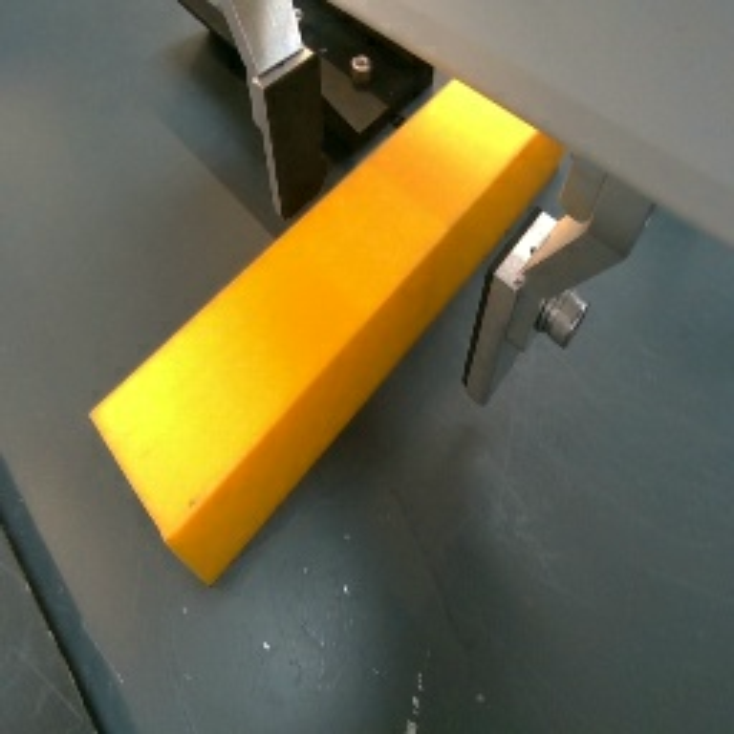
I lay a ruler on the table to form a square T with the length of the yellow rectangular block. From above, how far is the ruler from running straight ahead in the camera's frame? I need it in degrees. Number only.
46
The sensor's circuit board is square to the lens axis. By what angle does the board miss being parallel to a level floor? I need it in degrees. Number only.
32
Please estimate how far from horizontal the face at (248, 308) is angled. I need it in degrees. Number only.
1
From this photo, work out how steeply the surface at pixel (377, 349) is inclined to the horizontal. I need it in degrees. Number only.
89
